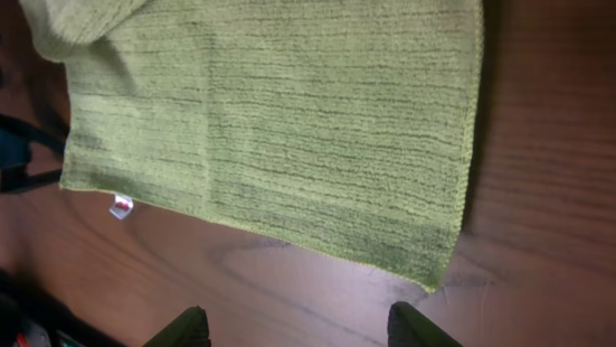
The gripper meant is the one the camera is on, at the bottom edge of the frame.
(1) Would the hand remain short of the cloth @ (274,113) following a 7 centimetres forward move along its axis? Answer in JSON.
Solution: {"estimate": true}
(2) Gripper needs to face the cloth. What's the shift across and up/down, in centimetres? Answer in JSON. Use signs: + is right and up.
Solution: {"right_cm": -1.1, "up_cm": 2.9}
